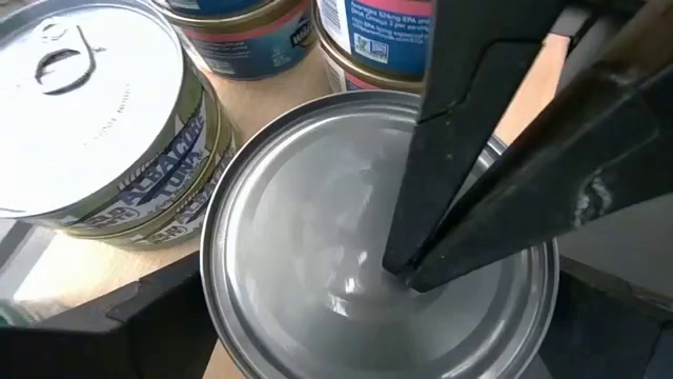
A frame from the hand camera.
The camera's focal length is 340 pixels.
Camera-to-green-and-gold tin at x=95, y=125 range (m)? Around 0.11 m.
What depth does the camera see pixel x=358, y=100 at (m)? Around 0.10 m.
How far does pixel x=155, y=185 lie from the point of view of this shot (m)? Around 0.11 m.
